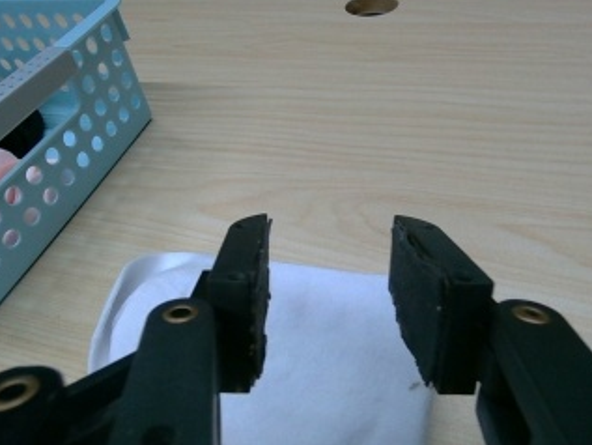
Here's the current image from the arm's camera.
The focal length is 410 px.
<question>In the actual world, the spot at pixel [142, 227] is how far from the sock at pixel [329, 373] in centimetres?</question>
<answer>Around 13.2 centimeters, point to point.</answer>
<question>Estimate how far from the lens the sock at pixel [329, 373] is. [centimetres]</question>
<answer>Close to 15.8 centimeters.</answer>
<question>Which one is less deep in the scene, the spot at pixel [464, 414] or the spot at pixel [142, 227]?</question>
<answer>Closer: the spot at pixel [464, 414]</answer>
<question>From where this photo was taken, how far away is the spot at pixel [553, 86] in centimetres?</question>
<answer>Estimated at 26.2 centimeters.</answer>
<question>How much is the distance from the spot at pixel [96, 184] to the spot at pixel [23, 148] in centimetres?</question>
<answer>That's roughly 7.2 centimeters.</answer>
<question>How far from the spot at pixel [140, 301] is the spot at pixel [464, 414] in centimetres?</question>
<answer>Approximately 14.4 centimeters.</answer>
